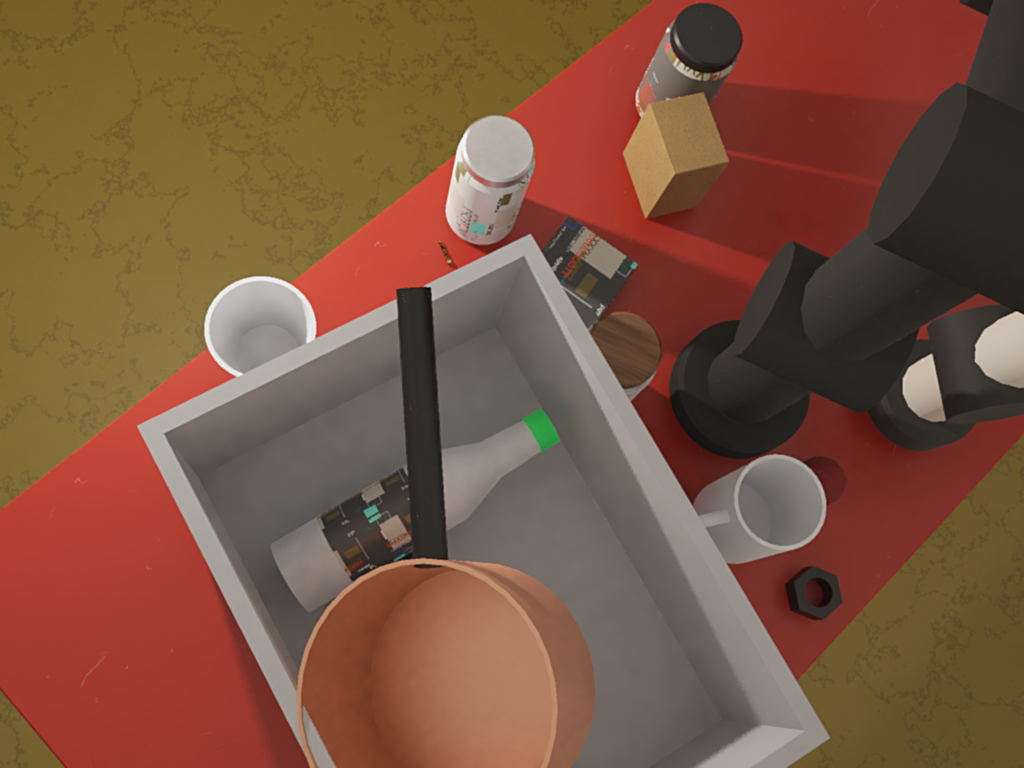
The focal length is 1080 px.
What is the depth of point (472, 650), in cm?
73.7
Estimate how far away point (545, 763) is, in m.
0.62
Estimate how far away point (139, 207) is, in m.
1.73
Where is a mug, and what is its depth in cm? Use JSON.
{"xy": [765, 507], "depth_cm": 92.4}
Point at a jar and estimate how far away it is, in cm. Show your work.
Position in the image: (490, 179)
Endpoints: (453, 172), (526, 187)
Size in the image = √((526 − 453)² + (187 − 172)²) = 75 px
True size ≈ 5.9 cm
Depth = focal length × true size ÷ size in the image = 1080 × 5.9 ÷ 75 = 85.0 cm
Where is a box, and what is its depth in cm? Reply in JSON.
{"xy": [675, 155], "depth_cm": 89.8}
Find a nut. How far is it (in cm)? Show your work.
Position in the image: (826, 587)
Endpoints: (808, 567), (819, 619)
Size in the image = √((819 − 808)² + (619 − 567)²) = 53 px
True size ≈ 4.3 cm
Depth = focal length × true size ÷ size in the image = 1080 × 4.3 ÷ 53 = 87.6 cm
